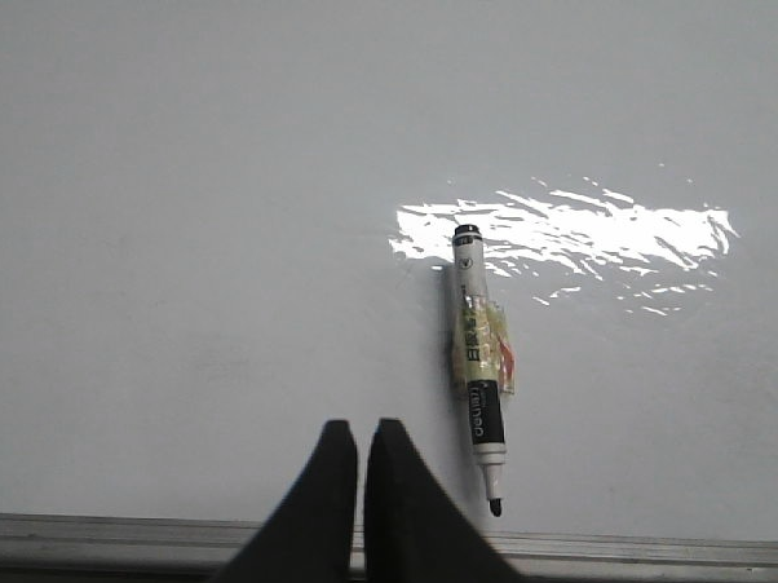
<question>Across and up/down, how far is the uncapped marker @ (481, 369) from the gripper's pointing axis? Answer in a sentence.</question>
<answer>Move 5.5cm right and 6.6cm down.</answer>
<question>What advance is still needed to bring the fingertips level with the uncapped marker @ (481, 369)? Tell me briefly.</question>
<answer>Looks like 16.0cm.</answer>
